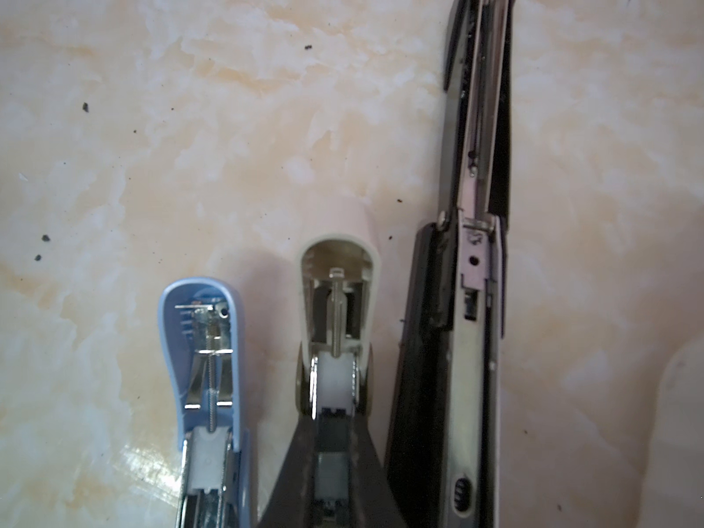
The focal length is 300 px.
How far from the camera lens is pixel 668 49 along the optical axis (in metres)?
0.182

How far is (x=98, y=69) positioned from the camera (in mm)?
163

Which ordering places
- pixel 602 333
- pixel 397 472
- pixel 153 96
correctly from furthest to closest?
1. pixel 153 96
2. pixel 602 333
3. pixel 397 472

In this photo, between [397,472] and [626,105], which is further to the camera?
[626,105]

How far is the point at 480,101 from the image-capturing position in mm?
133

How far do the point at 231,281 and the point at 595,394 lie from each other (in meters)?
0.162

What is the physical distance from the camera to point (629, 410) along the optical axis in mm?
129

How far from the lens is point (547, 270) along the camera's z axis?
5.65 inches

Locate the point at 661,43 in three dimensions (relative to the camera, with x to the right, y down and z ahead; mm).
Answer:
(174, -117, 182)

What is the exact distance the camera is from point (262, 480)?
0.115m

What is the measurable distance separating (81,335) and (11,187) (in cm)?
9.1

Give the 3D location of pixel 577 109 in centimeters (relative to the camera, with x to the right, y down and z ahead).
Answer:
(11.9, -7.7, 16.8)

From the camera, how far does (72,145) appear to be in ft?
0.491

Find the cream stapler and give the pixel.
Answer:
[338,292]

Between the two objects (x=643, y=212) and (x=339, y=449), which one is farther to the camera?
(x=643, y=212)

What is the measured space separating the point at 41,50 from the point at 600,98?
0.326 m

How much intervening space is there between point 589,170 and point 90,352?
252 millimetres

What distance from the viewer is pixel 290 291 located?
0.442 ft
